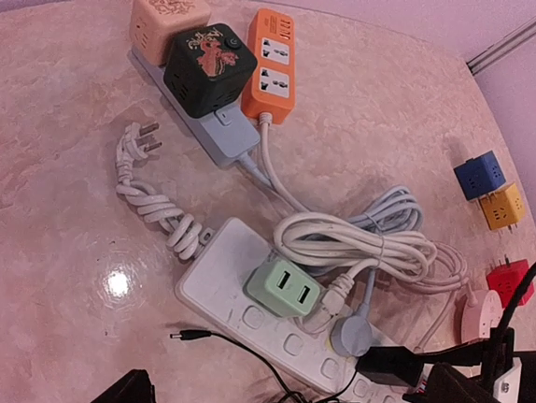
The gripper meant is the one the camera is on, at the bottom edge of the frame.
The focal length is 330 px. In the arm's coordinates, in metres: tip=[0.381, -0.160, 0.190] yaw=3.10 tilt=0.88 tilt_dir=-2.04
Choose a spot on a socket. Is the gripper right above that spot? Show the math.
Socket: at (224, 133)
Going straight down, the gripper lands at: (188, 353)
Offset right in the image ≈ 0.013 m
Offset up in the image ≈ 0.189 m
Image right, in the arm's axes = (cos(yaw), sin(yaw)) = (cos(3.10), sin(3.10)) = (-0.999, 0.042)
Image up, in the arm's axes = (-sin(yaw), cos(yaw)) = (-0.042, -0.999)
Move = offset right × image right + offset up × image up = 0.013 × (-0.999, 0.042) + 0.189 × (-0.042, -0.999) = (-0.021, -0.188) m
Target = tip + move = (0.381, -0.160) + (-0.021, -0.188) = (0.360, -0.348) m
Length of the move = √((-0.021)² + (-0.188)²) = 0.189 m
Lined up (within 0.02 m)? 0.189 ≥ 0.02, so no
